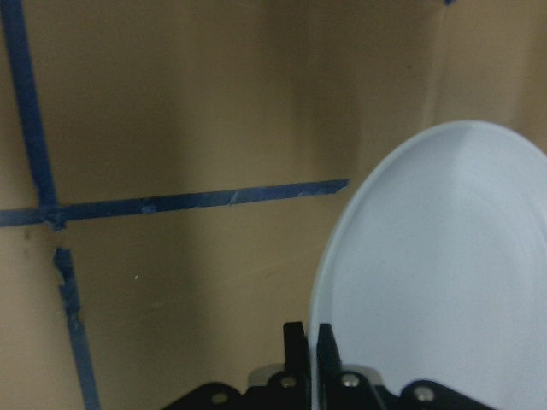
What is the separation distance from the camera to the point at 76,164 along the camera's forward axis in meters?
0.221

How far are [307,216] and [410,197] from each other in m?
0.096

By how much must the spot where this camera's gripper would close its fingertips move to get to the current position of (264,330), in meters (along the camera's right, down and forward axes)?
(-0.021, 0.038, 0.142)

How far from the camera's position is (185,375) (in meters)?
0.297

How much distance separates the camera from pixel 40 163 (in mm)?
216

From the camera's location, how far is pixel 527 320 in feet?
0.744

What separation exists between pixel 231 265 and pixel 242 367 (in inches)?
3.67

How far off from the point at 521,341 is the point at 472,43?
0.187m

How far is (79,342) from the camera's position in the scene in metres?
0.262

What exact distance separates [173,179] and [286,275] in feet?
0.356

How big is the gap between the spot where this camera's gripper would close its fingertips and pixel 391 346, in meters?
0.061

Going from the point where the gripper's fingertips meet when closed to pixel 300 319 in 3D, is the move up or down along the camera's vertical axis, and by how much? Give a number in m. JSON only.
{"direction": "down", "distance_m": 0.030}

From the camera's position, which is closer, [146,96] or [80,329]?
[146,96]

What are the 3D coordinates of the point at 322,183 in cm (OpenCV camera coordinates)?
(3.2, -1.6, 26.8)

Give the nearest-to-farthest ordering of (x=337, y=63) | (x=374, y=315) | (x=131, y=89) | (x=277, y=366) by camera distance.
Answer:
(x=277, y=366) → (x=374, y=315) → (x=131, y=89) → (x=337, y=63)

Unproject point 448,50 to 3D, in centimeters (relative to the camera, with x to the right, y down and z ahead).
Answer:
(11.1, -10.1, 25.6)

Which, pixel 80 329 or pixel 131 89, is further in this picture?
pixel 80 329

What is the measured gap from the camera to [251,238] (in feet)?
0.885

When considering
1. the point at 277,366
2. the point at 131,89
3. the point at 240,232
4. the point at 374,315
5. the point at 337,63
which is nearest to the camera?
the point at 277,366

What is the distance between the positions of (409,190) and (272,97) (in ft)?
0.329

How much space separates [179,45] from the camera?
0.700 feet

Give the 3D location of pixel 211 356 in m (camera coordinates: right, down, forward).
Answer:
(-0.048, 0.113, 0.297)

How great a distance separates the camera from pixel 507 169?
201 millimetres

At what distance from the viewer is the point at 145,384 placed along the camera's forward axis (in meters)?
0.289

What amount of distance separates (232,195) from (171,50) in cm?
9.1

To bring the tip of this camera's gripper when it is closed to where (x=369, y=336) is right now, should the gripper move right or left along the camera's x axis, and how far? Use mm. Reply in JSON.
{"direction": "right", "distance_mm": 34}
